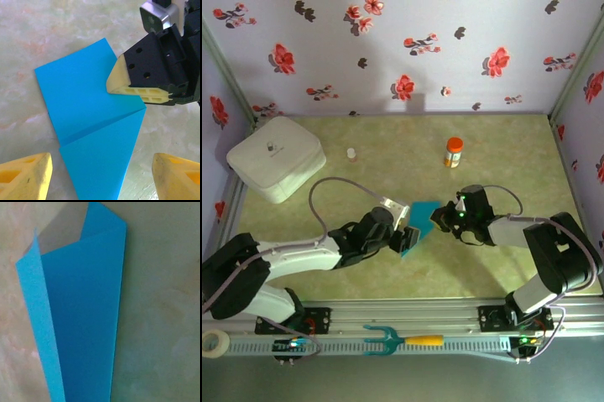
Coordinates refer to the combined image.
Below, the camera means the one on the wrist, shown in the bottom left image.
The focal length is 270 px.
<question>camera to the point at 106,253 distance pls
[A] 94 mm
[B] 175 mm</question>
<answer>A</answer>
<question>Find the distance between the paper located at 82,312 and the camera.
[A] 100 mm
[B] 306 mm
[C] 174 mm
[D] 57 mm</question>
<answer>A</answer>
<question>Depth of the point at 20,306 from the viewer?
[A] 84 mm
[B] 41 mm
[C] 20 mm
[D] 171 mm</question>
<answer>D</answer>
